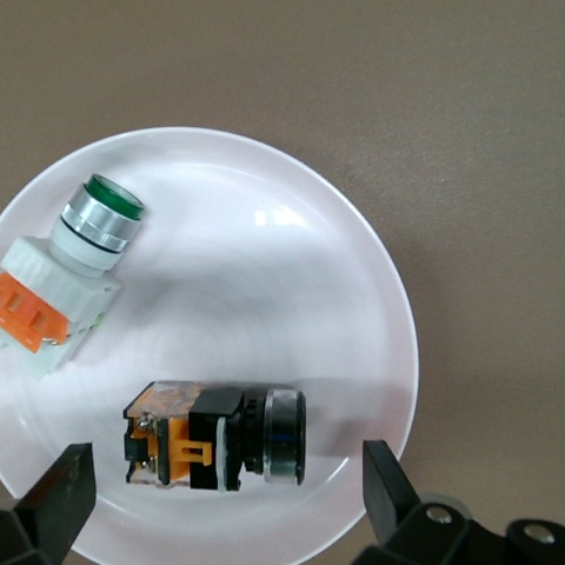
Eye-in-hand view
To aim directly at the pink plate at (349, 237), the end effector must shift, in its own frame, up.
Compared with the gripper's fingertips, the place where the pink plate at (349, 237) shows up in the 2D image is higher.
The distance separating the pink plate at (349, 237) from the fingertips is 3.6 in.
